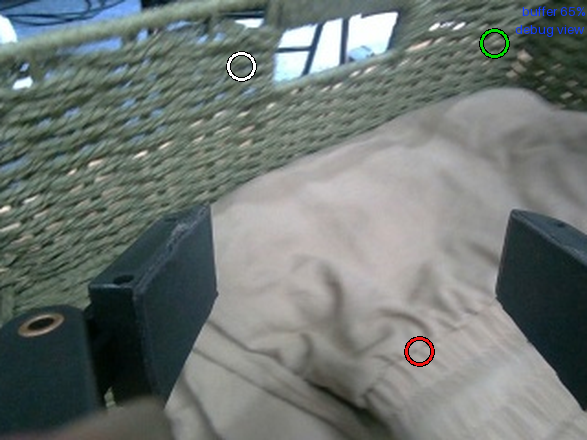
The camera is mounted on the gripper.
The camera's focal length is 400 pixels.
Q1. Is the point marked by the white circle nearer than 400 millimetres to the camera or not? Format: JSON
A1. {"answer": true}

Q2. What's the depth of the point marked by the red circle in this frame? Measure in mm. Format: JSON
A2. {"answer_mm": 146}

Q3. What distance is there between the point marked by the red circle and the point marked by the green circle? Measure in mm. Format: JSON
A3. {"answer_mm": 239}

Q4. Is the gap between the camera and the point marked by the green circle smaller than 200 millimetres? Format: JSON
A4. {"answer": false}

